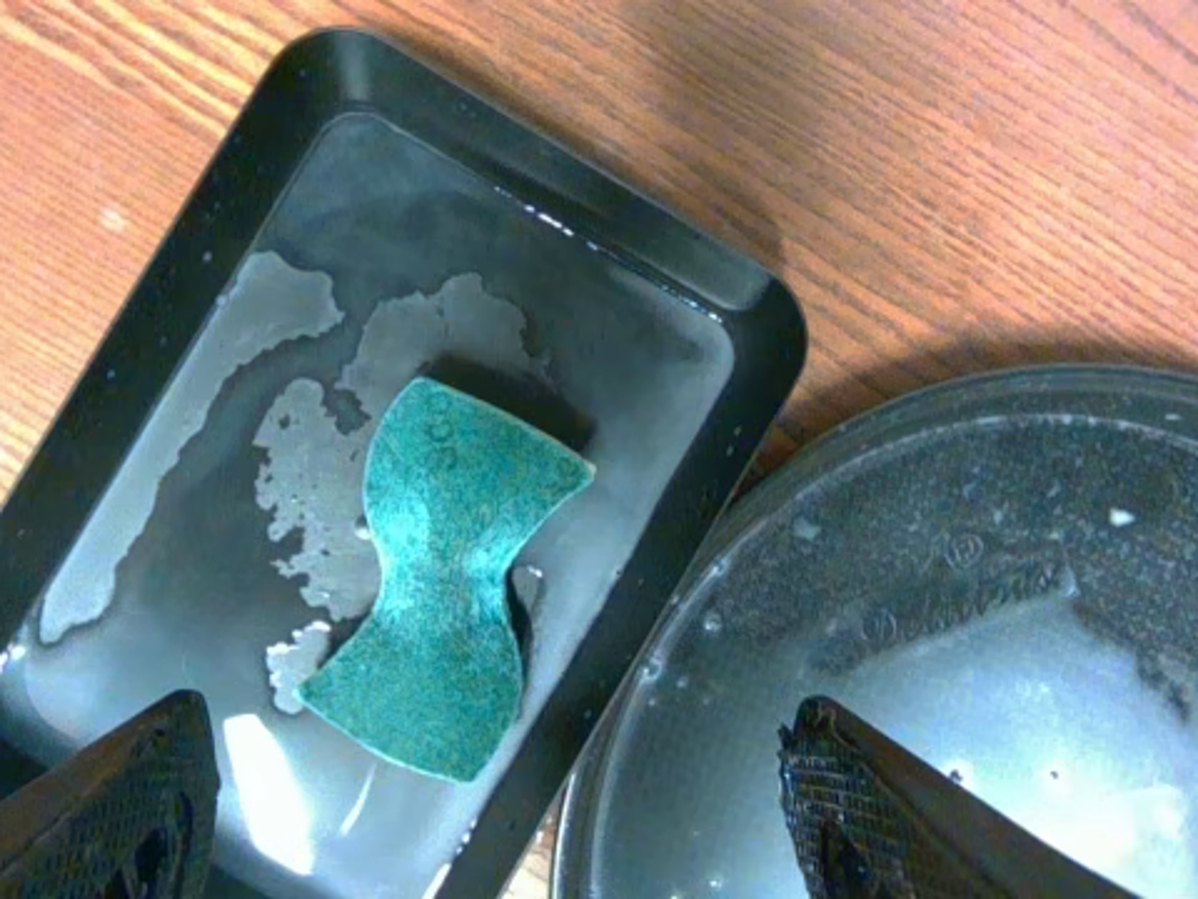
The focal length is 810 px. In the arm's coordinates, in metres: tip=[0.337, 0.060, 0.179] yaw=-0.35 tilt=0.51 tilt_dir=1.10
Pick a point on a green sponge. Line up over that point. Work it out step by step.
Green sponge: at (448, 575)
Going straight down, the gripper lands at: (461, 581)
Error right in the image ≈ -0.004 m
Error up in the image ≈ 0.002 m
Image right, in the arm's axes = (cos(yaw), sin(yaw)) = (cos(-0.35), sin(-0.35)) = (0.939, -0.343)
Image up, in the arm's axes = (-sin(yaw), cos(yaw)) = (0.343, 0.939)
Move = error right · image right + error up · image up = -0.004 · (0.939, -0.343) + 0.002 · (0.343, 0.939) = (-0.003, 0.003) m
New position = tip + move = (0.337, 0.060) + (-0.003, 0.003) = (0.334, 0.063) m
Length of the move = √((-0.003)² + 0.003²) = 0.004 m
Lined up before moving (within 0.02 m)? 0.004 < 0.02, so yes
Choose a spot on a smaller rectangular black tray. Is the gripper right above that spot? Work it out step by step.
Smaller rectangular black tray: at (148, 403)
Going straight down, the gripper lands at: (461, 581)
Error right in the image ≈ -0.107 m
Error up in the image ≈ 0.057 m
Image right, in the arm's axes = (cos(yaw), sin(yaw)) = (cos(-0.35), sin(-0.35)) = (0.939, -0.343)
Image up, in the arm's axes = (-sin(yaw), cos(yaw)) = (0.343, 0.939)
Move = error right · image right + error up · image up = -0.107 · (0.939, -0.343) + 0.057 · (0.343, 0.939) = (-0.081, 0.090) m
New position = tip + move = (0.337, 0.060) + (-0.081, 0.090) = (0.256, 0.150) m
Length of the move = √((-0.081)² + 0.090²) = 0.121 m
Lined up (within 0.02 m)? 0.121 ≥ 0.02, so no
